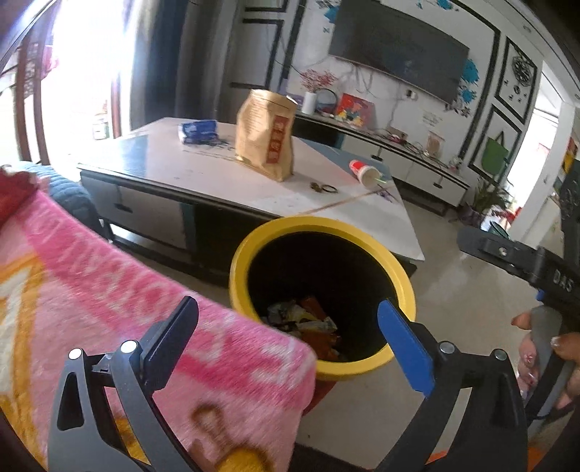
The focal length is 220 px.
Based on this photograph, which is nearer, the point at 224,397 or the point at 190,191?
the point at 224,397

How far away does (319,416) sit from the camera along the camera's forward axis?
1.833 feet

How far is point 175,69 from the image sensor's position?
4.183 ft

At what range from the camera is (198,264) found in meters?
0.737

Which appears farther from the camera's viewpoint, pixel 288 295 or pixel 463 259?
pixel 463 259

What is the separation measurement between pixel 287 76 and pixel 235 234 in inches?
75.51

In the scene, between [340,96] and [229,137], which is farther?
[340,96]

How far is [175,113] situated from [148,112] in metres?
0.356

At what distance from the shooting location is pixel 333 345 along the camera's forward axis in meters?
0.432

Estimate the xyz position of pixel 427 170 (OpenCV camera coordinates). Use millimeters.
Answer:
(1191, -581, 1585)

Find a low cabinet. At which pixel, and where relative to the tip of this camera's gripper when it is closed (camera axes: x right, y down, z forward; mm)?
[410, 160], offset (1017, -689, 1455)

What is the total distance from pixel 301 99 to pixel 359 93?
54.5 cm

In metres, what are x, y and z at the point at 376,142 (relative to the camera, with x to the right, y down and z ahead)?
(0.707, -0.776, 1.580)

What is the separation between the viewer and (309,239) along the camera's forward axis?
39.6cm

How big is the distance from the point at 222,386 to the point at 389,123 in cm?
226.3

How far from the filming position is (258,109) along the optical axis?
0.555 m

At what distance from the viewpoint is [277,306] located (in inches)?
18.31

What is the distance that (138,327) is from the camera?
5.68 inches
